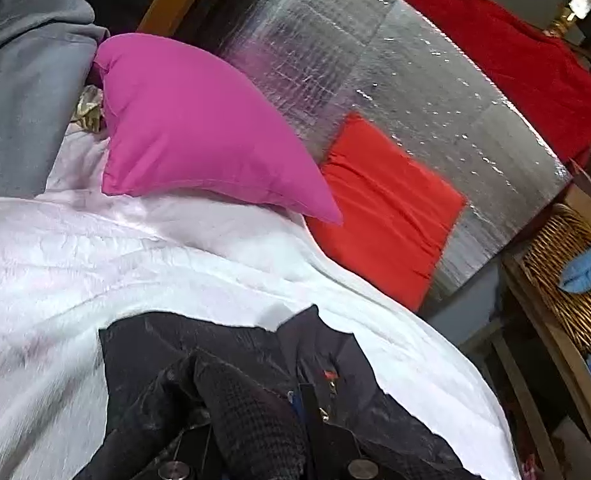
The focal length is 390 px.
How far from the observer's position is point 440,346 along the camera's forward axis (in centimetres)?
85.6

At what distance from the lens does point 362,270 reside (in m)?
0.883

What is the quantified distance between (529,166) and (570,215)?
0.188 meters

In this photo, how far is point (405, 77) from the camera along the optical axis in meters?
0.925

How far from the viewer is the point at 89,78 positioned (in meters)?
0.496

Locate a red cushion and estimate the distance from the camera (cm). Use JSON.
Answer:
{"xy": [389, 215], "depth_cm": 94.3}

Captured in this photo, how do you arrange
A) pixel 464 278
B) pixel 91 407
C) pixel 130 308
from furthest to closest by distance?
pixel 464 278 > pixel 130 308 > pixel 91 407

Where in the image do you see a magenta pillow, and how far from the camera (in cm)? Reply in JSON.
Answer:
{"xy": [197, 132], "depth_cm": 45.8}

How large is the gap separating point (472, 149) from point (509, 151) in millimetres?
113

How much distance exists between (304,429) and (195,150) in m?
0.412

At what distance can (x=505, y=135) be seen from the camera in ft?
3.118

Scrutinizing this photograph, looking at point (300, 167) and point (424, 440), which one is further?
point (300, 167)

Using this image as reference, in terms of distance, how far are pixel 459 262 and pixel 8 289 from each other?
3.750ft

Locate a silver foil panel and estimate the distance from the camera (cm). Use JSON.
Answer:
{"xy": [389, 68], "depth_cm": 91.9}

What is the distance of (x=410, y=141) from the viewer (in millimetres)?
1007

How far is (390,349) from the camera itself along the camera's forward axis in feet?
2.209

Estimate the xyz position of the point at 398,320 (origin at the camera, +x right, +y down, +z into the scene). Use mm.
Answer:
(215, 161, 779)

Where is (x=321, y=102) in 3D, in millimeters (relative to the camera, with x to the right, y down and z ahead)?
(72, -359, 983)

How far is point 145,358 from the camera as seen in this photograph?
1.003 ft

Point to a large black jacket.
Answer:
[159,361]

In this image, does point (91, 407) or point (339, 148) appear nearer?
point (91, 407)
